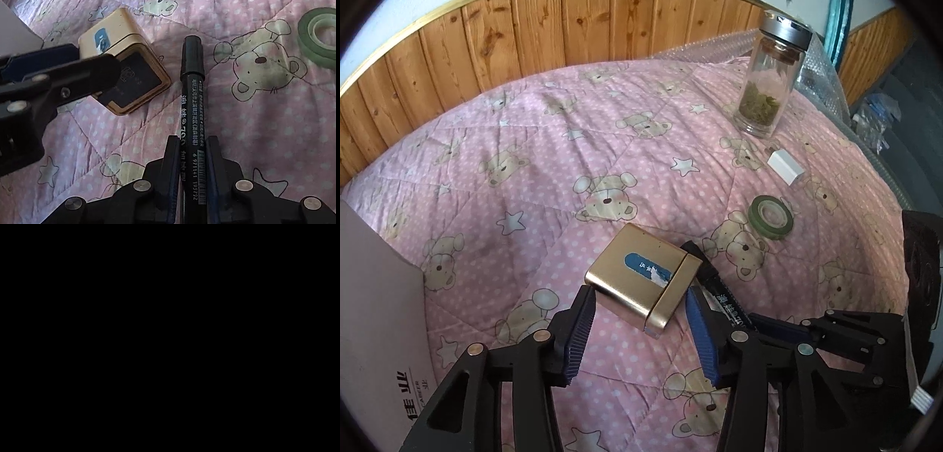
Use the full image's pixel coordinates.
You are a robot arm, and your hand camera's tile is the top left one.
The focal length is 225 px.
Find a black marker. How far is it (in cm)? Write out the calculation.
Pixel: (192, 99)
Endpoints: (180, 142), (205, 142)
Apparent size = 205 − 180 = 25 px
Physical size ≈ 1.3 cm
Depth = focal length × physical size ÷ apparent size = 225 × 1.3 ÷ 25 = 11.7 cm
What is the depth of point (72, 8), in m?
0.289
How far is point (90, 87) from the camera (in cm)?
10.3
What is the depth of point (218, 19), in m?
0.172
